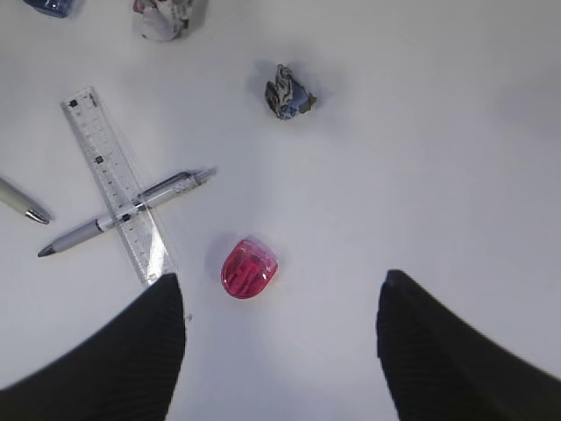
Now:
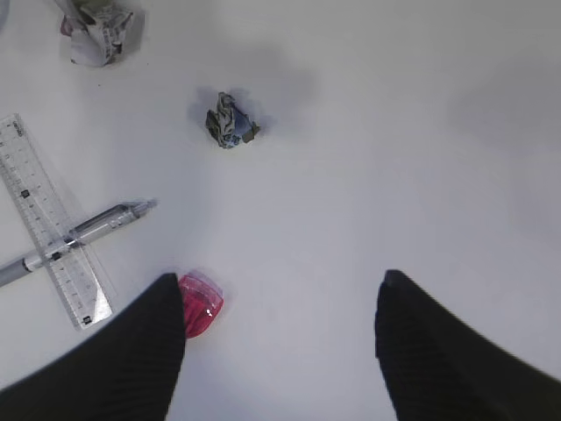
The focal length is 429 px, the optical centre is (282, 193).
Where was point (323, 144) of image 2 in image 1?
[377, 116]
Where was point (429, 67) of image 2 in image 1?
[488, 38]
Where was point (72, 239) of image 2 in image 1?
[140, 203]
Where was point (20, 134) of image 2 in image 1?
[95, 105]
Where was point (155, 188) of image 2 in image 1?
[216, 156]
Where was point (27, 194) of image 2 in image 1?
[101, 160]
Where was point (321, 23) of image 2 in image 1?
out of view
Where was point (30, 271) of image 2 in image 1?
[102, 231]
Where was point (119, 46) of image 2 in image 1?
[186, 21]
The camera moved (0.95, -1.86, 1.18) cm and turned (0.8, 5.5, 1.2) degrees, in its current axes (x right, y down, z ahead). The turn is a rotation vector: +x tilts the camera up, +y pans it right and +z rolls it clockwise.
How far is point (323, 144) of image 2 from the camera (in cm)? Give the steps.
Match in image 1: (377, 116)
Lens distortion: small
Corrected for the turn = (377, 116) rotated by (-0.8, -5.5, -1.2) degrees = (333, 122)
Shift in y = 122 - 144 = -22 px
Pixels from centre = 122 - 193 = -71 px
Depth = (focal length * move down - pixels from centre * move ahead) / shift = (429 * (-1.86) - (-71) * 1.18) / (-22) = (-797.94 - (-83.78)) / (-22) = -714.16 / (-22) = 32.5 cm
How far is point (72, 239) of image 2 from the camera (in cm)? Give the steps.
Match in image 1: (140, 203)
Lens distortion: small
Corrected for the turn = (140, 203) rotated by (-0.8, -5.5, -1.2) degrees = (93, 213)
Shift in y = 213 - 239 = -26 px
Pixels from centre = 213 - 193 = 20 px
Depth = (focal length * move down - pixels from centre * move ahead) / shift = (429 * (-1.86) - 20 * 1.18) / (-26) = (-797.94 - 23.6) / (-26) = -821.54 / (-26) = 31.6 cm
